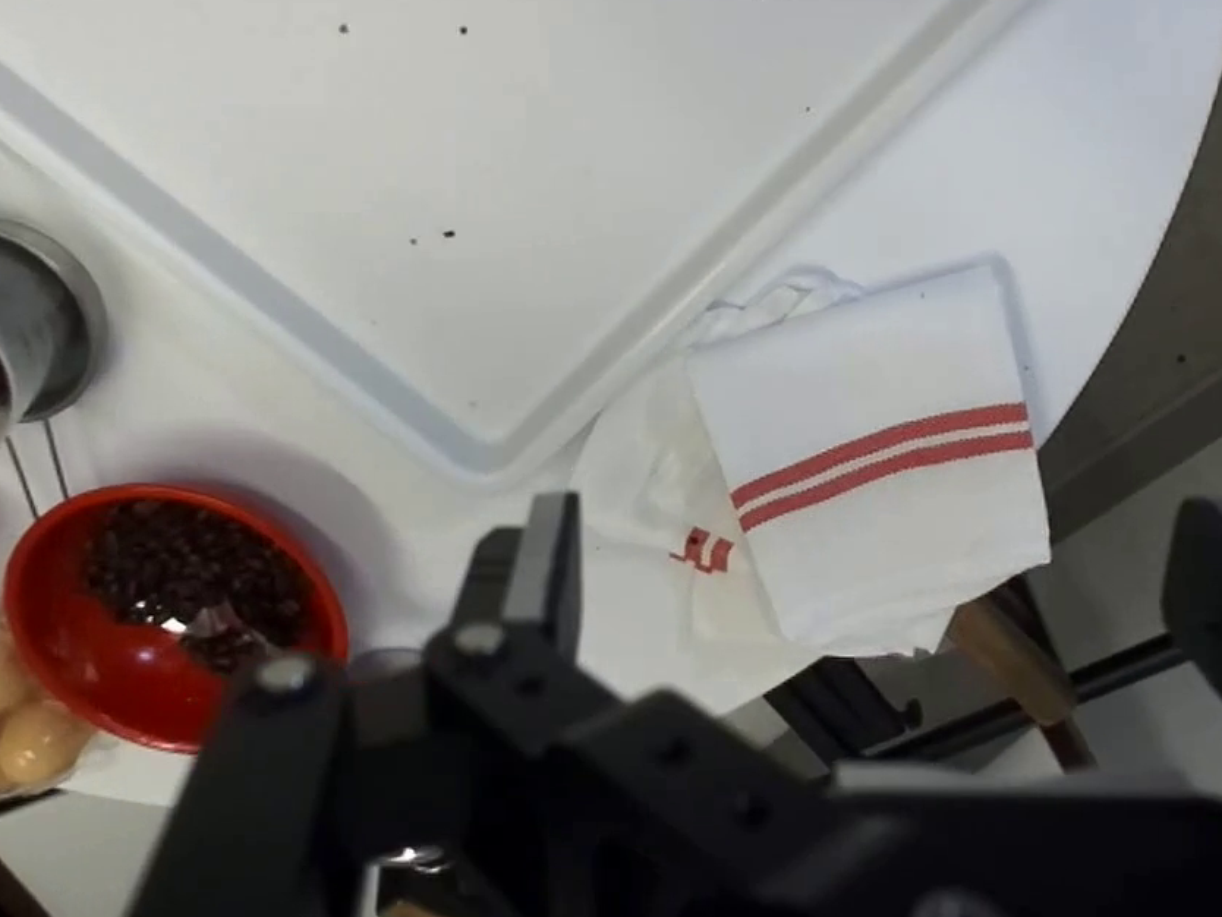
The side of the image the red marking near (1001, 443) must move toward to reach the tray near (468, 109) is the left.
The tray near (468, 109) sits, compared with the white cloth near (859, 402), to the left in the photo.
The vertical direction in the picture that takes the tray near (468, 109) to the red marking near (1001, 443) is down.
